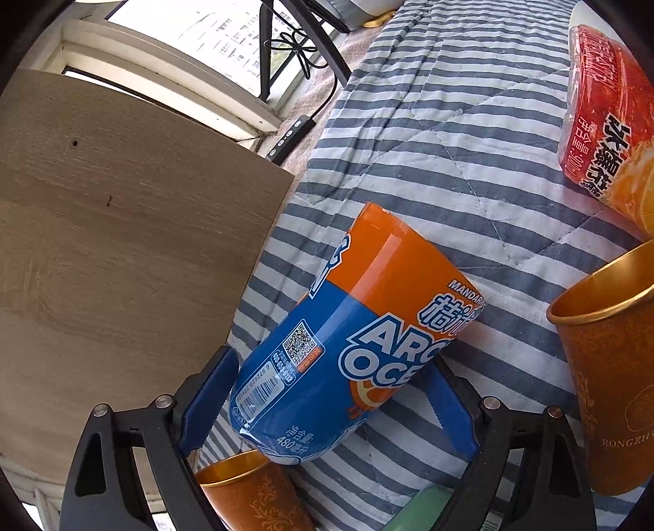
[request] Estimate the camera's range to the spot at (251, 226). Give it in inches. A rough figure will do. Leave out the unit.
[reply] 8
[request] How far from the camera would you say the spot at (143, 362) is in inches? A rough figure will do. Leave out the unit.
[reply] 7
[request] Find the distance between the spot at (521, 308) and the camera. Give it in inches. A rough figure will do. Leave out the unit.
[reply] 4
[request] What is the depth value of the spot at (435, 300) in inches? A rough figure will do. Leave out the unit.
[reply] 3
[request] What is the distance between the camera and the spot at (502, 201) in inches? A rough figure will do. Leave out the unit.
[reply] 4
